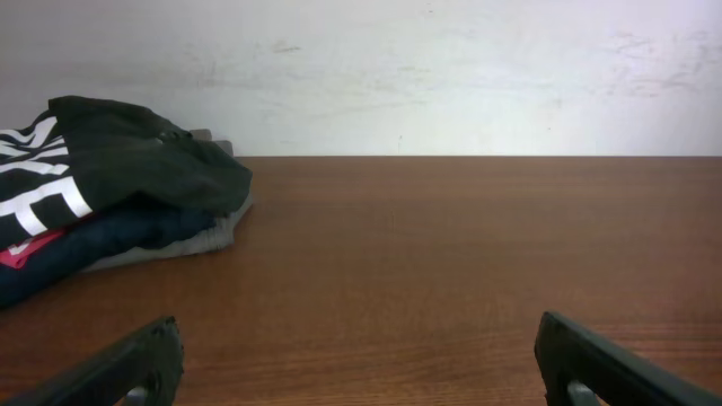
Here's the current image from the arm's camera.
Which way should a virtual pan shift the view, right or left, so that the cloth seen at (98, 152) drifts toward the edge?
Right

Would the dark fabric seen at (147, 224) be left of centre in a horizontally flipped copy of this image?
No

